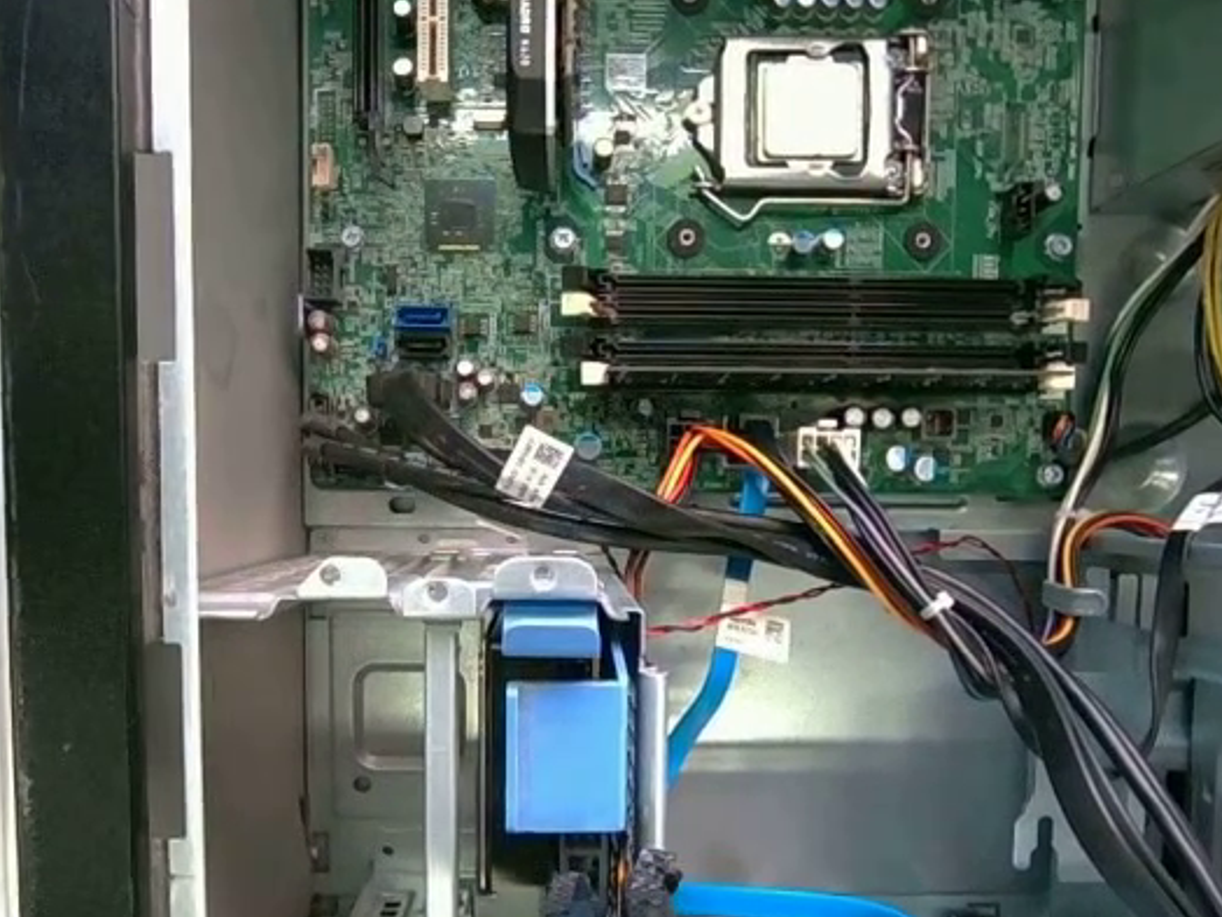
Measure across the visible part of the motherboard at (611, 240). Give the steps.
Physical size ~ 24.1 cm
Edge pixels: (308, 240), (1076, 240)
Apparent size = 1076 - 308 = 768 px
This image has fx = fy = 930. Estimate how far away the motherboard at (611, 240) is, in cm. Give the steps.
Distance = focal length * physical size / apparent size = 930 * 24.1 / 768 = 29.2 cm
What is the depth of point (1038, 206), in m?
0.285
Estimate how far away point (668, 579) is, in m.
0.299
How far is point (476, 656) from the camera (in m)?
0.163
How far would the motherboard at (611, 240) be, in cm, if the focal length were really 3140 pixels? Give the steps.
Distance = focal length * physical size / apparent size = 3140 * 24.1 / 768 = 98.5 cm
